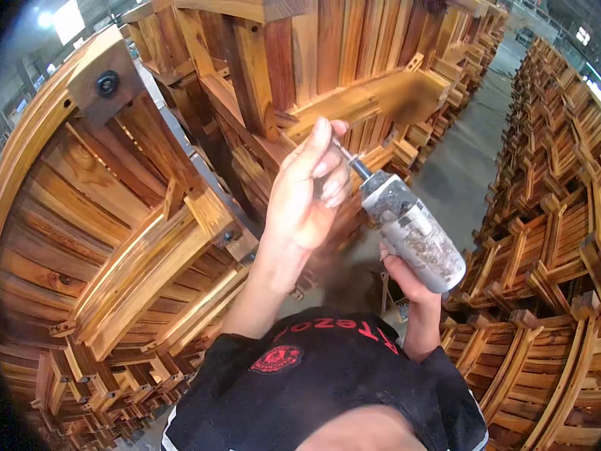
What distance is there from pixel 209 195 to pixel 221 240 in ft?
0.23

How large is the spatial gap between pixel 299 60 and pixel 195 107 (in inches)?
20.65

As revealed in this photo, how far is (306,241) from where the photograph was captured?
0.743 feet

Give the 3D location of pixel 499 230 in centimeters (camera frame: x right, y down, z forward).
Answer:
(136.4, 4.4, 116.0)

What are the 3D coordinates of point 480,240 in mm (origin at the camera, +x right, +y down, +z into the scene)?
(1393, 133, 1401)

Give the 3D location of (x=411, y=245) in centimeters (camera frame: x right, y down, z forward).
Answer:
(9.6, 1.8, 18.4)

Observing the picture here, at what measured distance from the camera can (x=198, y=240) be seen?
1.170 ft

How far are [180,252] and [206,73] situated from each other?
0.45m

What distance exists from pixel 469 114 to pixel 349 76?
2.72 metres

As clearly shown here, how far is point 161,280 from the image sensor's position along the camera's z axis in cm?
33.5

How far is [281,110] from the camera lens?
0.37 m

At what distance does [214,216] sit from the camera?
1.018ft

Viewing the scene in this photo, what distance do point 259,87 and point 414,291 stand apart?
0.31 metres

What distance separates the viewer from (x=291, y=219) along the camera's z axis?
214mm

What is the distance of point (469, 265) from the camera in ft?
4.47

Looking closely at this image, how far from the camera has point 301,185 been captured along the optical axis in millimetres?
209

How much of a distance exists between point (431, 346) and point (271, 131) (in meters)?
0.44

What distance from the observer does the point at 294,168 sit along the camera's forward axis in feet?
0.67
